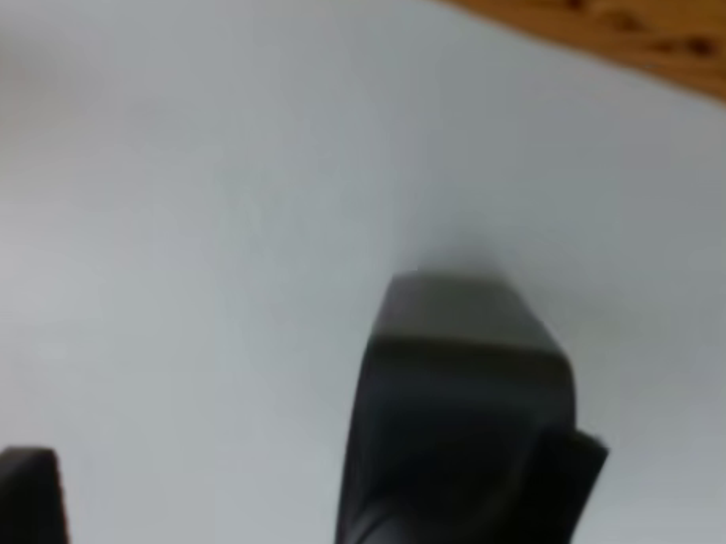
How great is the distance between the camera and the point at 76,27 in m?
0.24

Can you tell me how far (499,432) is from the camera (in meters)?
0.16

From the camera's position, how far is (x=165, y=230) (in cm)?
24.9

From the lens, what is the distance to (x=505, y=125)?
243 millimetres

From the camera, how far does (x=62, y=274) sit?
0.824 ft

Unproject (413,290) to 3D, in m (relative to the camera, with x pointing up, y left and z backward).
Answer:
(-0.005, -0.013, -0.239)

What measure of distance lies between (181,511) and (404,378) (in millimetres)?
119

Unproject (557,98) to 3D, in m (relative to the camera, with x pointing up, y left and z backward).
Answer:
(0.045, -0.050, -0.242)

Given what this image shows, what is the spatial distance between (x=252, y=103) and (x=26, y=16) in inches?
2.36

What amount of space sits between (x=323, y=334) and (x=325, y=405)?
0.02 m

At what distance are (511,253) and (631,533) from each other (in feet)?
0.27

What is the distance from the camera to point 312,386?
0.25 metres

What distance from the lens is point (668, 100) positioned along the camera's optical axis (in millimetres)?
241

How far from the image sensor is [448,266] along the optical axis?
247mm

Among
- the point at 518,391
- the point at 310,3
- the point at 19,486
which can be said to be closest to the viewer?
the point at 19,486

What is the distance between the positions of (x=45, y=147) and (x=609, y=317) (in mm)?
151

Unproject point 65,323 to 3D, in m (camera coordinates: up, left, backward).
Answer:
(-0.013, 0.076, -0.252)

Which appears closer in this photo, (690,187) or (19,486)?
(19,486)

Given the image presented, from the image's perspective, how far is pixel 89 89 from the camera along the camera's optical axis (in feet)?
0.81

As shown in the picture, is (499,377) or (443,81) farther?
(443,81)

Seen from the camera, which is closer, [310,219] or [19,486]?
[19,486]

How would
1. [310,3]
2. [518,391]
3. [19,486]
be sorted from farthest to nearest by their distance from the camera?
[310,3] → [518,391] → [19,486]
